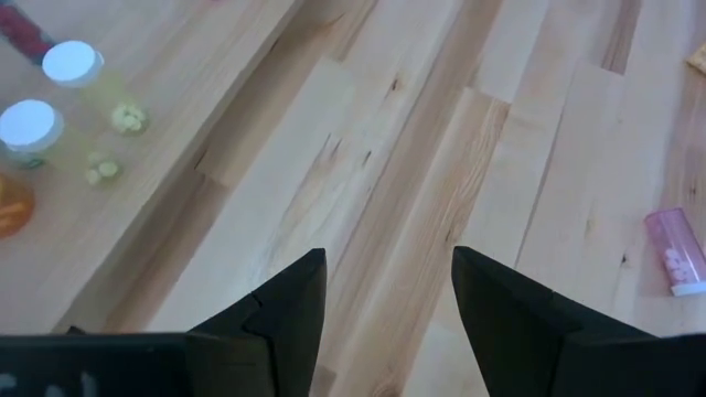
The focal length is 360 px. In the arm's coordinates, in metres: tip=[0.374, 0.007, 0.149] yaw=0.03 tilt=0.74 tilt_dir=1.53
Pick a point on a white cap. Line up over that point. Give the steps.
White cap: pixel (72, 62)
Where the gripper would land: (358, 312)
Offset right in the picture ≈ -0.161 m
Offset up in the picture ≈ 0.118 m
Picture right, in the arm's axes = (cos(yaw), sin(yaw)) = (cos(0.03), sin(0.03)) = (1.000, 0.030)
Picture up, in the arm's axes = (-sin(yaw), cos(yaw)) = (-0.030, 1.000)
Move = offset right × picture right + offset up × picture up = -0.161 × (1.000, 0.030) + 0.118 × (-0.030, 1.000) = (-0.165, 0.113) m
New position = tip + move = (0.374, 0.007) + (-0.165, 0.113) = (0.209, 0.120) m
Distance to move = √((-0.165)² + 0.113²) = 0.200 m
Lined up before the move (within 0.02 m)? 0.200 ≥ 0.02, so no
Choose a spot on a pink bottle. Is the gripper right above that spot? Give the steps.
Pink bottle: pixel (670, 232)
Where the gripper would land: (358, 312)
Offset right in the picture ≈ 0.245 m
Offset up in the picture ≈ 0.060 m
Picture right, in the arm's axes = (cos(yaw), sin(yaw)) = (cos(0.03), sin(0.03)) = (1.000, 0.030)
Picture up, in the arm's axes = (-sin(yaw), cos(yaw)) = (-0.030, 1.000)
Move = offset right × picture right + offset up × picture up = 0.245 × (1.000, 0.030) + 0.060 × (-0.030, 1.000) = (0.243, 0.067) m
New position = tip + move = (0.374, 0.007) + (0.243, 0.067) = (0.617, 0.074) m
Distance to move = √(0.243² + 0.067²) = 0.252 m
Lined up (within 0.02 m)? 0.252 ≥ 0.02, so no
